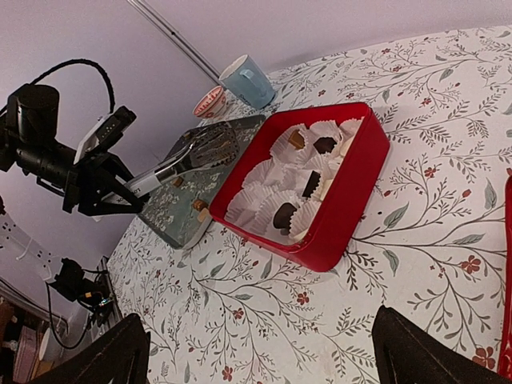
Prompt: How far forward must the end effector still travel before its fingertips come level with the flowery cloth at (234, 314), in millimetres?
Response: 150 millimetres.

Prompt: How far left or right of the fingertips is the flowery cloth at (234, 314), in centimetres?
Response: Left by 2.9 centimetres.

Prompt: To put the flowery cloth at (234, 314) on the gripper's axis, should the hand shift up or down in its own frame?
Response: Down.

